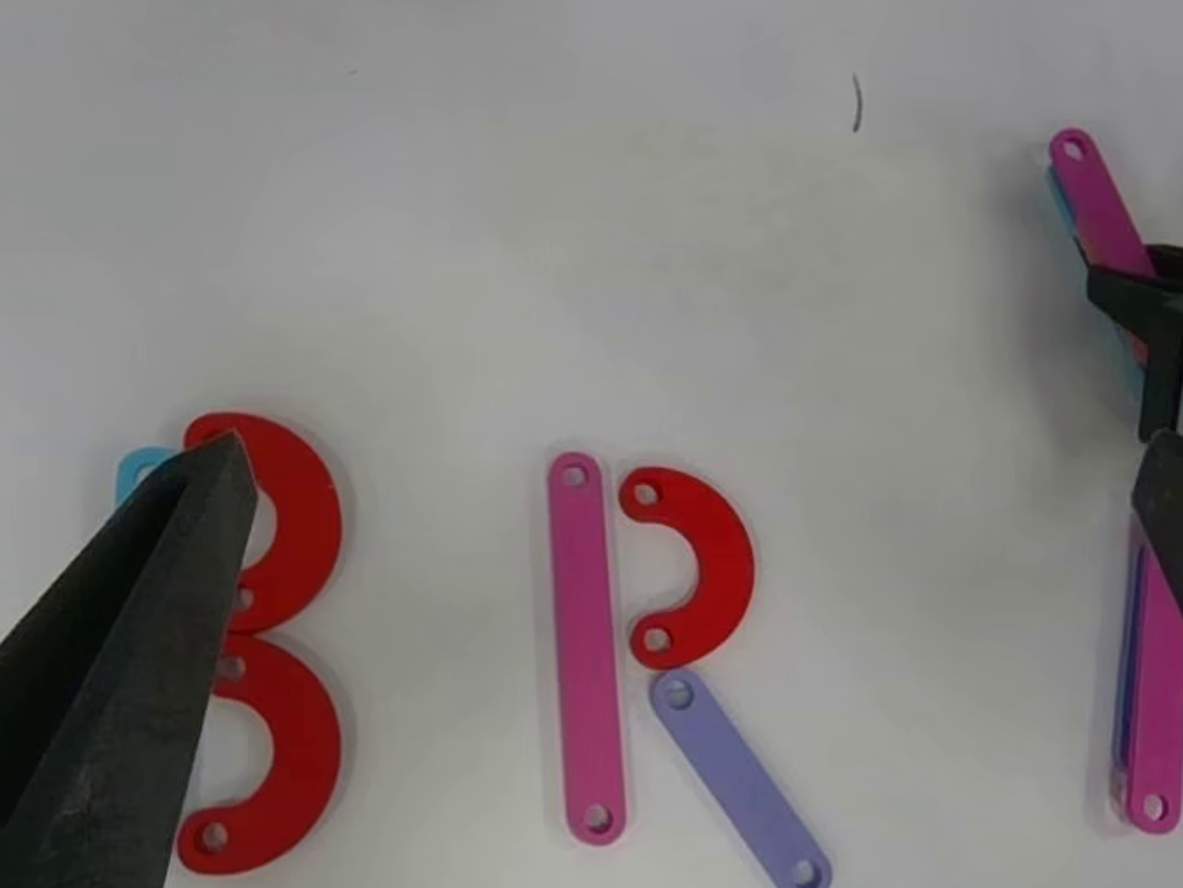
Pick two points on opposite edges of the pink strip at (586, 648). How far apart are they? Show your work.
Real size ≈ 13.0 cm
Endpoints: (575, 452), (598, 845)
Apparent size = sqrt((598 - 575)^2 + (845 - 452)^2) = 394 px
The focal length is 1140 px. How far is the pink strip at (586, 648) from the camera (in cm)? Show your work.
Depth = focal length * real size / apparent size = 1140 * 13.0 / 394 = 37.6 cm
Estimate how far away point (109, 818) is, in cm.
8.5
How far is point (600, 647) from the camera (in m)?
0.374
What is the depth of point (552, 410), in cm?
39.7
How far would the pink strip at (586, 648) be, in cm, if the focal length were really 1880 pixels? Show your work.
Depth = focal length * real size / apparent size = 1880 * 13.0 / 394 = 62.0 cm
